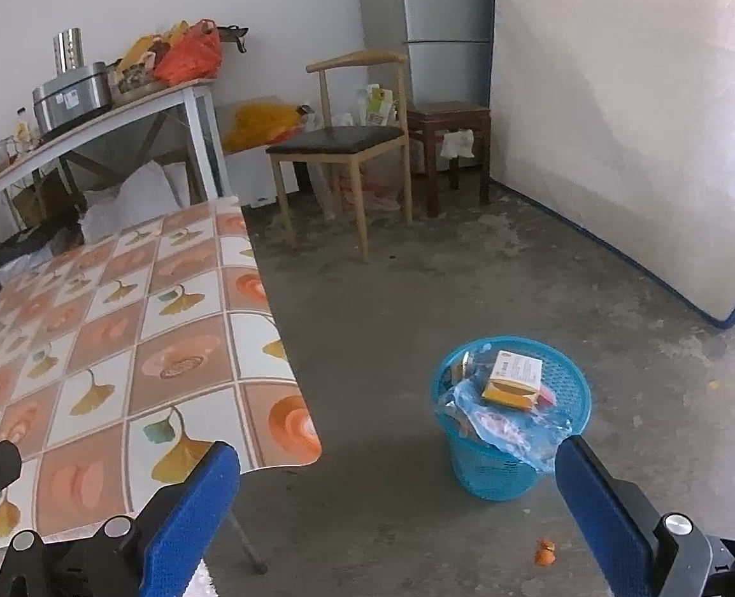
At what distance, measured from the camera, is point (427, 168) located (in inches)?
59.11

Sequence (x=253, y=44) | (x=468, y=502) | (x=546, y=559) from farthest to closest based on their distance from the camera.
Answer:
1. (x=253, y=44)
2. (x=468, y=502)
3. (x=546, y=559)

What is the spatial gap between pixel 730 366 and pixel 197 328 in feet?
4.091

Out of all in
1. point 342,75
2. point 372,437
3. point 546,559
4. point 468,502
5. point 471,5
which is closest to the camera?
point 546,559

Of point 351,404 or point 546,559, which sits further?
point 351,404

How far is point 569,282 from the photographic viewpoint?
3.759 feet

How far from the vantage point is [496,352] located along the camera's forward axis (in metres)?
0.570

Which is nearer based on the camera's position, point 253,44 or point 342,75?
point 253,44

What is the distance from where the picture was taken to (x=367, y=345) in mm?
1009

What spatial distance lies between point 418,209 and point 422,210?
33mm

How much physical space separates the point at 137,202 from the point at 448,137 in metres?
1.321

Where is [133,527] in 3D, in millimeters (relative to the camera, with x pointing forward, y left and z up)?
(63, 52, -47)

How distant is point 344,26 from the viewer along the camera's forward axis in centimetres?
200.6

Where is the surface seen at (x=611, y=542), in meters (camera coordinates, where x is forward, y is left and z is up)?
(0.063, -0.055, -0.054)

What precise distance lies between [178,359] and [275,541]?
48.7cm

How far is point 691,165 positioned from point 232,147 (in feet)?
6.726

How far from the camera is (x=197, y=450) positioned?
0.727ft

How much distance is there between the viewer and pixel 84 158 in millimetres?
1629

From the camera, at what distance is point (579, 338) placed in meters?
0.928

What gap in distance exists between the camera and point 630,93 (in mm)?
989

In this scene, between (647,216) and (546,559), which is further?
(647,216)

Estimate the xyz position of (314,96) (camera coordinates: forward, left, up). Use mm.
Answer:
(2201, 340, 1262)

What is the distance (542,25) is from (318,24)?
133.8cm
